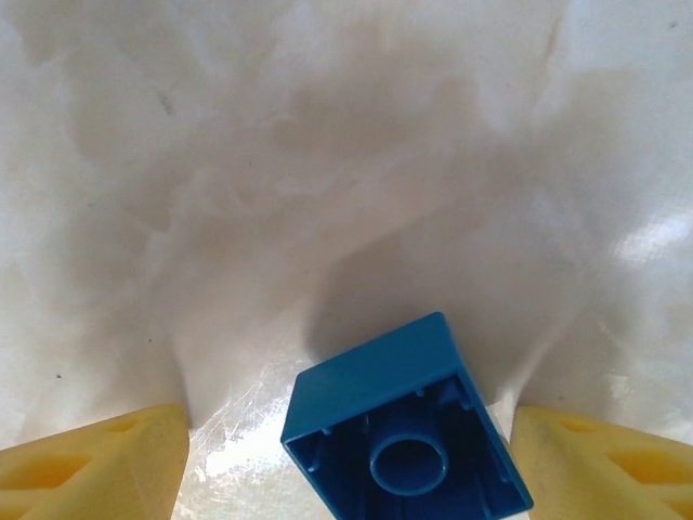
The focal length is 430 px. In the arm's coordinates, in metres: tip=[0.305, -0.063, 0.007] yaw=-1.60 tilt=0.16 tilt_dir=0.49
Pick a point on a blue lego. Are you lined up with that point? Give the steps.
Blue lego: at (391, 433)
Where the gripper would land: (349, 425)
Offset right in the picture ≈ 0.009 m
Offset up in the picture ≈ 0.014 m
Picture right, in the arm's axes = (cos(yaw), sin(yaw)) = (cos(-1.60), sin(-1.60)) = (-0.029, -1.000)
Picture up, in the arm's axes = (-sin(yaw), cos(yaw)) = (1.000, -0.029)
Move = offset right · picture right + offset up · picture up = 0.009 · (-0.029, -1.000) + 0.014 · (1.000, -0.029) = (0.014, -0.009) m
Goal = tip + move = (0.305, -0.063) + (0.014, -0.009) = (0.319, -0.072) m
Distance to move = √(0.014² + (-0.009)²) = 0.017 m
Lined up (within 0.02 m)? 0.017 < 0.02, so yes
